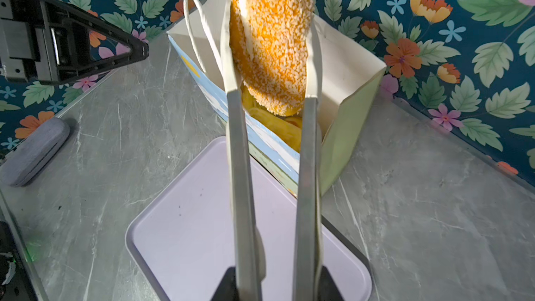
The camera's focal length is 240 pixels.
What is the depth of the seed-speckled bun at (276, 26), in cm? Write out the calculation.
Actual size ≈ 4.9 cm
Edges: (230, 26), (309, 27)
Size in pixels = sqrt((309 - 230)^2 + (27 - 26)^2) = 79 px
Distance from the camera = focal length * actual size / size in pixels = 240 * 4.9 / 79 = 14.9 cm
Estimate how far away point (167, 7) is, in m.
0.70
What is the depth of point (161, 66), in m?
0.61
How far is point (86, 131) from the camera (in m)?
0.56
